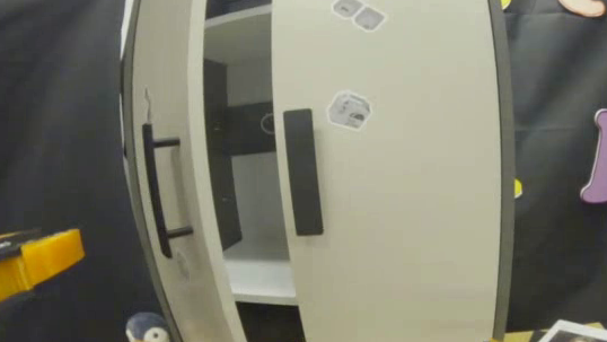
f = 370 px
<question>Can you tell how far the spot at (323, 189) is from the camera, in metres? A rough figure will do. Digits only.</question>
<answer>0.40</answer>
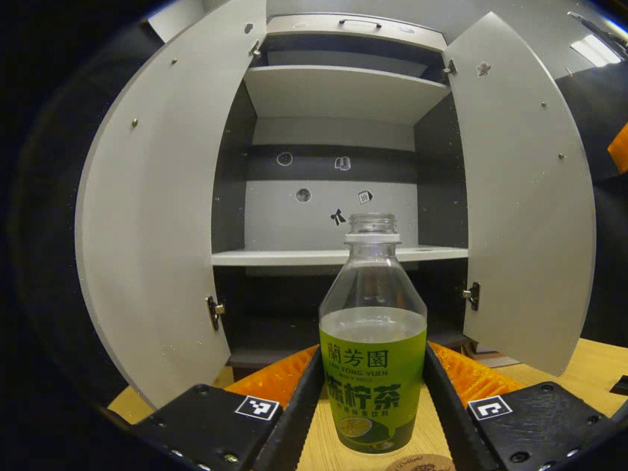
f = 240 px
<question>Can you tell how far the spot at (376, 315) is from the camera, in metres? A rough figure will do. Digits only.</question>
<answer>0.10</answer>
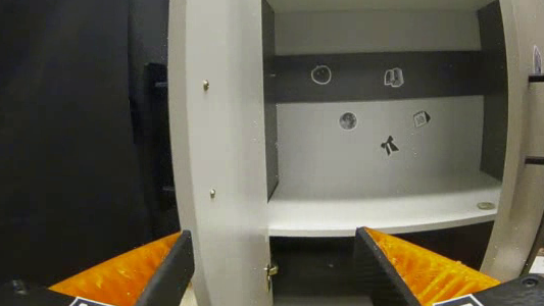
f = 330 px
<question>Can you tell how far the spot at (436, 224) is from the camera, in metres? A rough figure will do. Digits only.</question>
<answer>0.45</answer>
